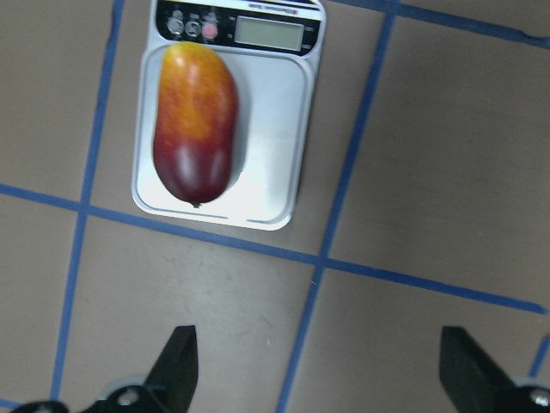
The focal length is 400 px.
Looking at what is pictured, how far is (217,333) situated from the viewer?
411 millimetres

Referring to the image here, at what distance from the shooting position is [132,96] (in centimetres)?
36.1

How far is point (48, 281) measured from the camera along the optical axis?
40.1 cm

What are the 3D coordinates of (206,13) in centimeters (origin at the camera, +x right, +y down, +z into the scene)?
(-6.2, -15.8, 33.0)

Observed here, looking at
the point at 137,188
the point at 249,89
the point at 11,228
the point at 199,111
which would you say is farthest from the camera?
the point at 11,228

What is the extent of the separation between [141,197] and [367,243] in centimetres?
21.7

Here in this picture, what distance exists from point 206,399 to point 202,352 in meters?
0.056

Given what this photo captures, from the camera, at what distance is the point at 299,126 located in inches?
13.79

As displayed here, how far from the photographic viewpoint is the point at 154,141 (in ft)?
1.016

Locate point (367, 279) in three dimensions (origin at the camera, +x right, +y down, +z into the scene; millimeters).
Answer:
(84, 73, 397)

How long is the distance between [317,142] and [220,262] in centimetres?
14.9

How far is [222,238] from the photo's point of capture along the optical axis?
1.278ft

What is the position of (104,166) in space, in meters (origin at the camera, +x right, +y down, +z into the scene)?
(-0.166, -0.036, 0.375)

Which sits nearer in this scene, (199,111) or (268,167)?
(199,111)

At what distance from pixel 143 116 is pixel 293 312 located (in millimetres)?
235

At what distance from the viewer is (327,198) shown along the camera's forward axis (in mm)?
381

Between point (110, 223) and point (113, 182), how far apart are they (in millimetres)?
40

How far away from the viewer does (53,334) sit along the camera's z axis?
414mm

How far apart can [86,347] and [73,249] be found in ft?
0.347

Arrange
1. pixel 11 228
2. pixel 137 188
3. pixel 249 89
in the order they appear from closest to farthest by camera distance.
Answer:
pixel 249 89, pixel 137 188, pixel 11 228

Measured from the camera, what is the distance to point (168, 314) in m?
0.407

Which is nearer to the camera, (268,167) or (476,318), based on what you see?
(268,167)

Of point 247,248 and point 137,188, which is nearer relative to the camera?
point 137,188
